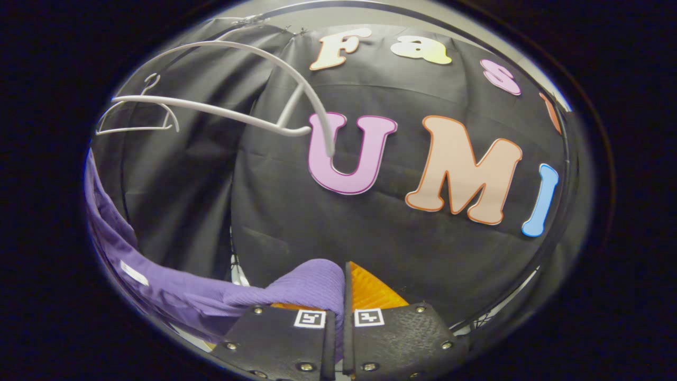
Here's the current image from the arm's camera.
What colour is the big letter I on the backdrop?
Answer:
Blue
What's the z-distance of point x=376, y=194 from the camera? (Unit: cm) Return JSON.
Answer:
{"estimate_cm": 50.7}
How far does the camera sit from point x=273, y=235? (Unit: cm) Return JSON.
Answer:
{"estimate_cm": 65.4}
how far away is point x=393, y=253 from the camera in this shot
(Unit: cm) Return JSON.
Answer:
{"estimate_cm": 50.5}
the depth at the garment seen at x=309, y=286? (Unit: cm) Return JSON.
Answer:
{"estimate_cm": 9.2}
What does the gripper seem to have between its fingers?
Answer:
Purple fabric
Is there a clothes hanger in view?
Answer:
Yes, there is a white clothes hanger on the left.
